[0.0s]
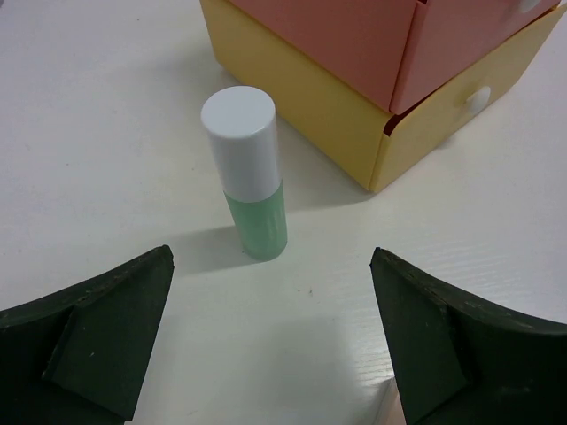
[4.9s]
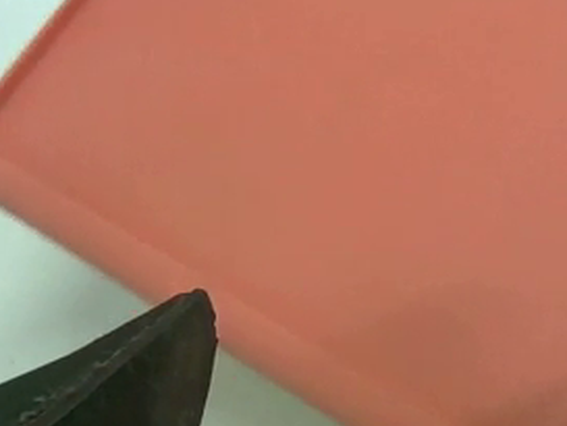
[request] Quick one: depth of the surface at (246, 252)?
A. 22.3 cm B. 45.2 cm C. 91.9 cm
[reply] A
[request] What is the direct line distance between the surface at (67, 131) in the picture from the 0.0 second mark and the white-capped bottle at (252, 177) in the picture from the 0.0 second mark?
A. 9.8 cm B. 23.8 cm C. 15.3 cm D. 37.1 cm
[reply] B
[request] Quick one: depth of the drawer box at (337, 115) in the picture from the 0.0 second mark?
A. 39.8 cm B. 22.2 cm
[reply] B
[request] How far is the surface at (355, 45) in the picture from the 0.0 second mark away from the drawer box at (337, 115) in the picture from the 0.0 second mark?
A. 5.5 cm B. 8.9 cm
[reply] A
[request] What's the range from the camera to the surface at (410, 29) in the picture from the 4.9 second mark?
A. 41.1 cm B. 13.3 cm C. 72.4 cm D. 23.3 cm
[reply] D
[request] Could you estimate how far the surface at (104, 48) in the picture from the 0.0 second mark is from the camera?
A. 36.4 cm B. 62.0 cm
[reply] A
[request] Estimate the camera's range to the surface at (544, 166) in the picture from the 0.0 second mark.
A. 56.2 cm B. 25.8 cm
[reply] B
